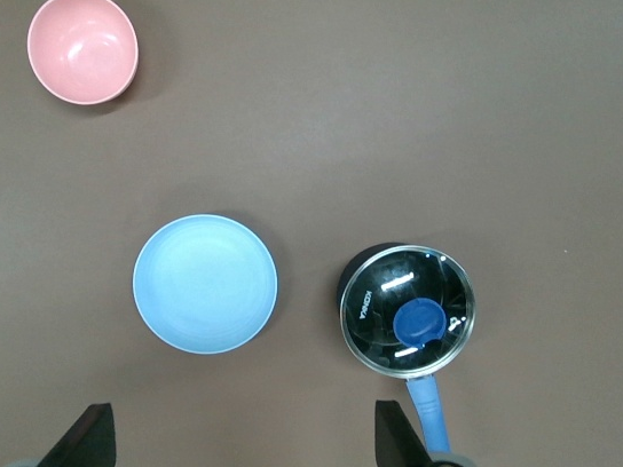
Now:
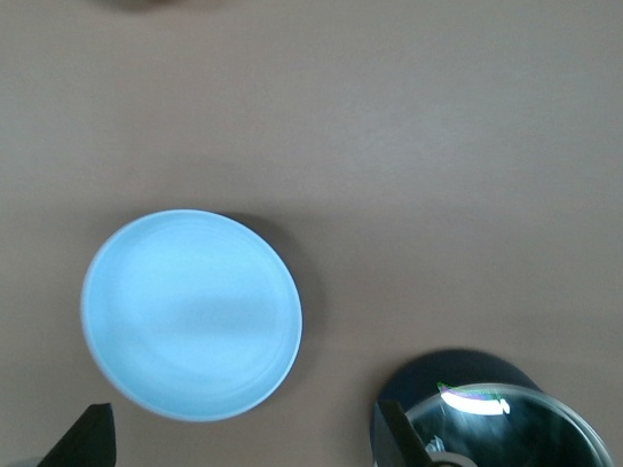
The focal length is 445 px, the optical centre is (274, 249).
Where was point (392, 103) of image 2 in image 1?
[279, 116]
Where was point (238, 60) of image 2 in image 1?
[180, 120]
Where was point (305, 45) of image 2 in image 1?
[217, 99]
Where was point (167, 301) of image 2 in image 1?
[186, 283]
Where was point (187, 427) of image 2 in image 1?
[226, 362]
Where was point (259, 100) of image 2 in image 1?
[201, 139]
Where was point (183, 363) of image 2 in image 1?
[210, 318]
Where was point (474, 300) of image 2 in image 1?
[370, 213]
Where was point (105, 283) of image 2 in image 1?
[144, 284]
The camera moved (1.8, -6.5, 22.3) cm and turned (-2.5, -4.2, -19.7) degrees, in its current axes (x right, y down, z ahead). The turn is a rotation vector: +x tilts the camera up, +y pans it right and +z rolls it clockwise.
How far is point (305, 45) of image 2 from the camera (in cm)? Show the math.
Same point in image 1: (217, 99)
Lens distortion: small
Without the rotation = (217, 99) rotated by (2.5, 4.2, 19.7) degrees = (306, 73)
Disparity in y = 73 - 45 = 28 px
Pixels from centre = 73 - 249 = -176 px
Depth = (focal length * move down - pixels from centre * move ahead) / disparity = (445 * (-6.5) - (-176) * 22.3) / 28 = (-2892.5 - (-3924.8)) / 28 = 1032.3 / 28 = 36.9 cm
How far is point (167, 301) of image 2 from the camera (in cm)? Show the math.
Same point in image 1: (186, 283)
Lens distortion: small
Without the rotation = (186, 283) rotated by (2.5, 4.2, 19.7) degrees = (216, 238)
Disparity in y = 238 - 301 = -63 px
Pixels from centre = 238 - 249 = -11 px
Depth = (focal length * move down - pixels from centre * move ahead) / disparity = (445 * (-6.5) - (-11) * 22.3) / (-63) = (-2892.5 - (-245.3)) / (-63) = -2647.2 / (-63) = 42.0 cm
